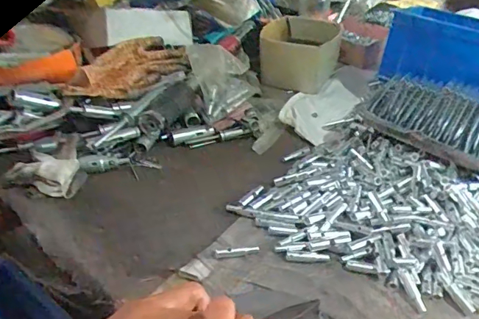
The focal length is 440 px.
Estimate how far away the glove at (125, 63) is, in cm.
69.9
